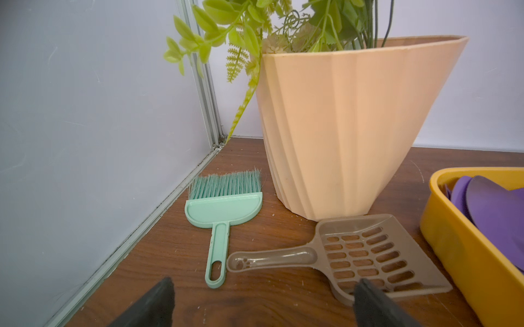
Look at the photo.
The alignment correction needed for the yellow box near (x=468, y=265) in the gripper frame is 17.7 cm to the right and 5.0 cm down.
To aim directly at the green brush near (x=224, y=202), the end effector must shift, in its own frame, down.
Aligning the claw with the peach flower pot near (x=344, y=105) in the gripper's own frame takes 6.9 cm to the right and 6.4 cm up.
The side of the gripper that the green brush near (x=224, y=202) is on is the left.
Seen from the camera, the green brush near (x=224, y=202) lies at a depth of 29.3 cm.
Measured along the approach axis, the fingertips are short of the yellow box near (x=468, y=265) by 4.3 cm.
